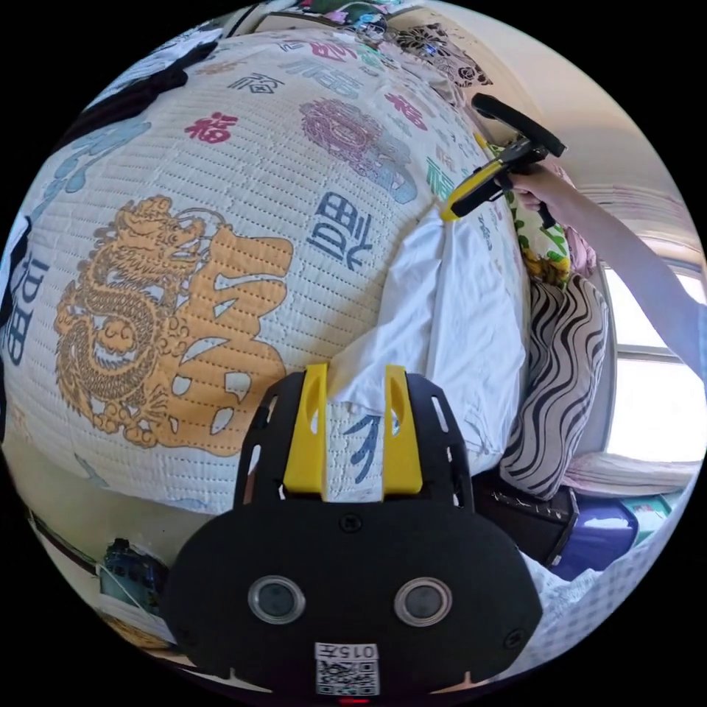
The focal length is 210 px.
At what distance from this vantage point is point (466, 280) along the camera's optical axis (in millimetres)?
256

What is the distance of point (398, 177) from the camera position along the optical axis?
190mm

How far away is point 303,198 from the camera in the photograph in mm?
133

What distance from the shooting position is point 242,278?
11.7 centimetres

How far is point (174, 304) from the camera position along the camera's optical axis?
0.093 metres

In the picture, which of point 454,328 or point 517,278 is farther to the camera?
point 517,278

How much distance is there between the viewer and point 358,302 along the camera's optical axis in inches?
6.71

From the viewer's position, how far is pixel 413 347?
0.673 feet

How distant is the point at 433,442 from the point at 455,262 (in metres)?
0.254

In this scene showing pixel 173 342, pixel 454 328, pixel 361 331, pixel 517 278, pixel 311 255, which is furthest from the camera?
pixel 517 278

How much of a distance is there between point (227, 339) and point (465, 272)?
295mm

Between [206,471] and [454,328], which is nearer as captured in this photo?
[206,471]

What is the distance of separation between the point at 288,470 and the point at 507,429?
24.59 inches

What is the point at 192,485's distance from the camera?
0.312 feet

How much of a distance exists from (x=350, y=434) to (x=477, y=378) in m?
0.248

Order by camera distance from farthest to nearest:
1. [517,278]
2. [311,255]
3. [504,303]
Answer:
[517,278] → [504,303] → [311,255]

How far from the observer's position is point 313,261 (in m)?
0.145

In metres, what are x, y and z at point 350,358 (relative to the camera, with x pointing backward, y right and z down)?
(-0.159, -0.005, -0.002)

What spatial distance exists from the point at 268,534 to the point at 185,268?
14.5 cm

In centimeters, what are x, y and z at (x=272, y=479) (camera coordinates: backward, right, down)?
(-6.1, -2.9, 4.1)

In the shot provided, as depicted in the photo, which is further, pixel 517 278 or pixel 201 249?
pixel 517 278

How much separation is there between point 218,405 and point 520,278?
93.4 cm

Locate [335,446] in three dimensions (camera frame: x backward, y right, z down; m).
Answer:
(-0.160, -0.017, 0.071)
